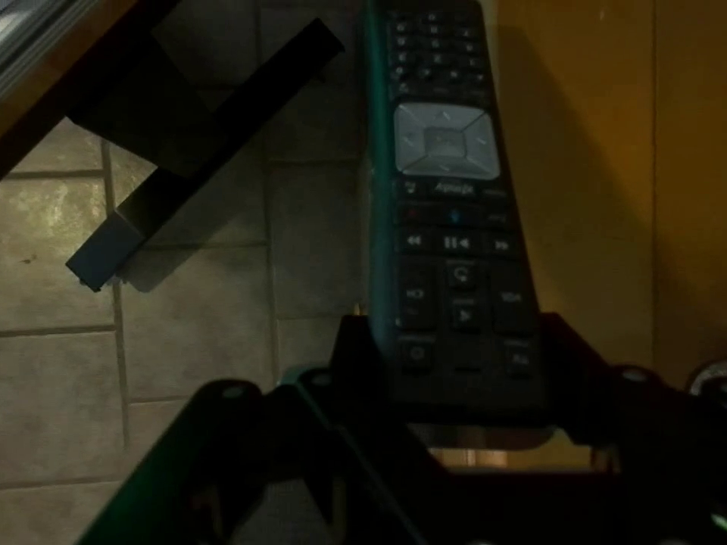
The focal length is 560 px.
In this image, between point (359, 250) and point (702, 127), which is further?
point (359, 250)

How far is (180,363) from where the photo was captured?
111.6 centimetres

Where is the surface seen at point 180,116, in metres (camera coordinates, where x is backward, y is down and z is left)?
(-0.639, -0.181, 0.212)

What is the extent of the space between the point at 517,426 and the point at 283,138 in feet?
3.283

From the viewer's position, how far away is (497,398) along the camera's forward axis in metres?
0.137

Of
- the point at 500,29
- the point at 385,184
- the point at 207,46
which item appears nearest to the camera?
the point at 385,184

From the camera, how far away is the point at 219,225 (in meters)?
1.081

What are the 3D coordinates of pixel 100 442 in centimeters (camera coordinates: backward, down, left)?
(-110.4, 34.3, 53.0)

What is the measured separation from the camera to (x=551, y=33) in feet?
0.934

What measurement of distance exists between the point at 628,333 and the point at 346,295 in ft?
2.821

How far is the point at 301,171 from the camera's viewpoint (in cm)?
108.0

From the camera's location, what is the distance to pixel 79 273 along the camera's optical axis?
2.966 ft

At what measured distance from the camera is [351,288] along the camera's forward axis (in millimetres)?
1136

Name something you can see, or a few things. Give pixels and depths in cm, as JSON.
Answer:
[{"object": "remote", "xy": [456, 219], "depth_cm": 16.4}]

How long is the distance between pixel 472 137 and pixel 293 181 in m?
0.926

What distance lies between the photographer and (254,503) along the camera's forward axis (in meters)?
0.115

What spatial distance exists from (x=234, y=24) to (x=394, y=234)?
0.986m

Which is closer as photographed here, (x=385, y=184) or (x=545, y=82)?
(x=385, y=184)
